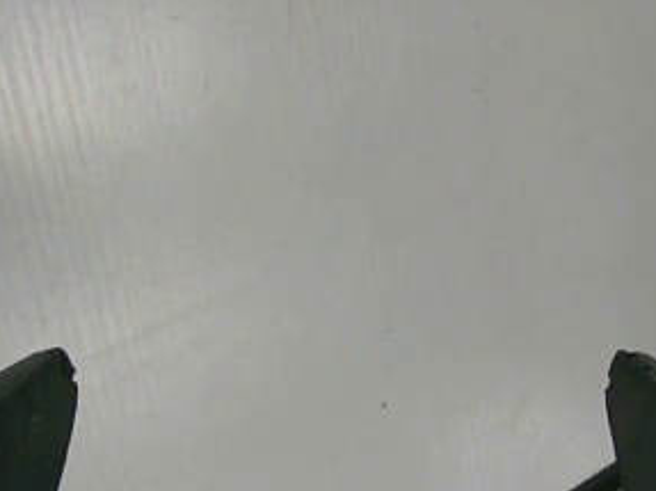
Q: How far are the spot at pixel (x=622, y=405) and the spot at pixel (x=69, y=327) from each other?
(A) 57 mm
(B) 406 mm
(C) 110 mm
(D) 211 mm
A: (D)
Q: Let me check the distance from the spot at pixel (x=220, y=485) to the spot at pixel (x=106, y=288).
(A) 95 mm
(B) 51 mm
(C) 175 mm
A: (A)
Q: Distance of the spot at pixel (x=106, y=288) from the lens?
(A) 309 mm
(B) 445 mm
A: (A)
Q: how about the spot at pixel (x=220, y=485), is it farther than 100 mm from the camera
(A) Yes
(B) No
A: (A)
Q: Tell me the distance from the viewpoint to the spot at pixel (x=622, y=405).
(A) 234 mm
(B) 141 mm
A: (B)
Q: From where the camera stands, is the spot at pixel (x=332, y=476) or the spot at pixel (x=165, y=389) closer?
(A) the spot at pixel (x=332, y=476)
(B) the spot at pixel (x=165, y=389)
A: (B)
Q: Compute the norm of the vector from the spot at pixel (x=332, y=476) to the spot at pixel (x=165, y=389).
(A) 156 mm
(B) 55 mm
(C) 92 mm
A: (C)
